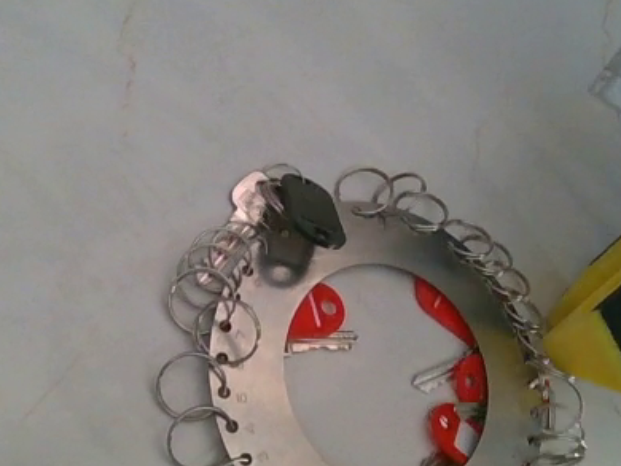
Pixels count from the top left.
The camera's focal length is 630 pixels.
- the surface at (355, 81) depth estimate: 29 cm
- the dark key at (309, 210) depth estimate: 24 cm
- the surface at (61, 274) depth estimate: 20 cm
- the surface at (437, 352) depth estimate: 25 cm
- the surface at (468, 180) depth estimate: 29 cm
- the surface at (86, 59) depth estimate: 23 cm
